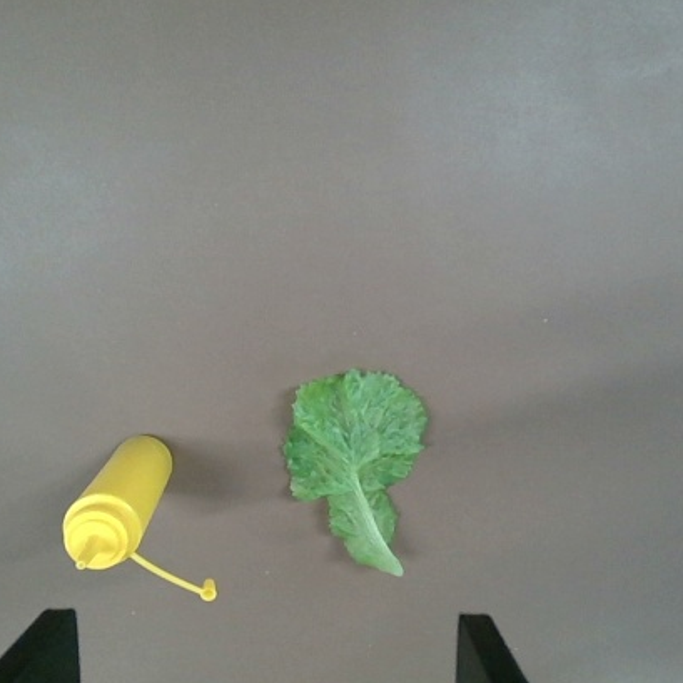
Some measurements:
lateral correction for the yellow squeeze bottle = left
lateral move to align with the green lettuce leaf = right by 4 cm
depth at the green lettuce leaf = 52 cm
